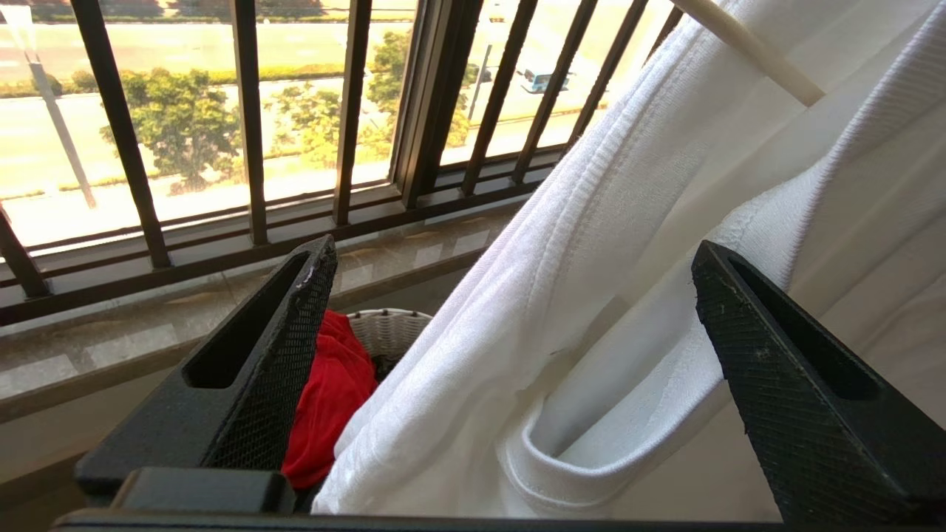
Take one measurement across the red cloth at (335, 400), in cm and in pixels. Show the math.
Actual size ≈ 18.2 cm
Edge pixels: (311, 486), (354, 334)
Size in the image = √((354 − 311)² + (486 − 334)²) = 158 px
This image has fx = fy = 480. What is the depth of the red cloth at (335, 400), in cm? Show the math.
Depth = focal length × actual size ÷ size in the image = 480 × 18.2 ÷ 158 = 55.3 cm
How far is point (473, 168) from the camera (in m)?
0.88
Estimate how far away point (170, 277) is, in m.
0.63
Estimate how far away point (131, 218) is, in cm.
57.7
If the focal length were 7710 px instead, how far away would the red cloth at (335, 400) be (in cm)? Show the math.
Depth = focal length × actual size ÷ size in the image = 7710 × 18.2 ÷ 158 = 888.1 cm
